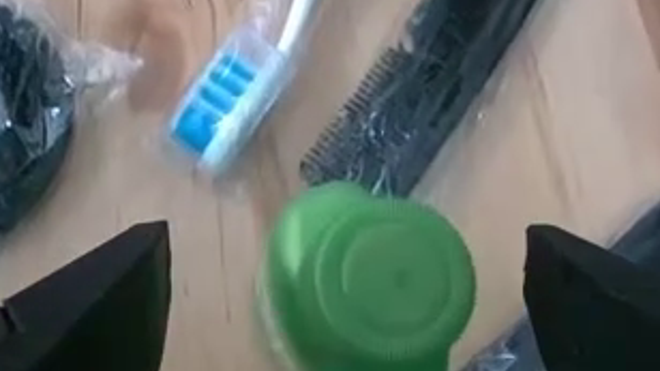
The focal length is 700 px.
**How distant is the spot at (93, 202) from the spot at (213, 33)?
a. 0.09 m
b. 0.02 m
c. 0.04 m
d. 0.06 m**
d

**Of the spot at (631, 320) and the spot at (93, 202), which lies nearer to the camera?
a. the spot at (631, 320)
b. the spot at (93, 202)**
a

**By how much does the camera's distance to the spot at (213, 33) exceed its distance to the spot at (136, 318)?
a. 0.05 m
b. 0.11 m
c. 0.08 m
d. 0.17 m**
b

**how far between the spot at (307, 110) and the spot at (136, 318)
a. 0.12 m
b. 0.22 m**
a

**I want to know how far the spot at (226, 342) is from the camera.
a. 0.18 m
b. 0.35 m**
a

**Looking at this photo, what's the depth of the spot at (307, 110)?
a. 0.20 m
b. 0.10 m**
a

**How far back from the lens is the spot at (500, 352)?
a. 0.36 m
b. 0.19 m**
b

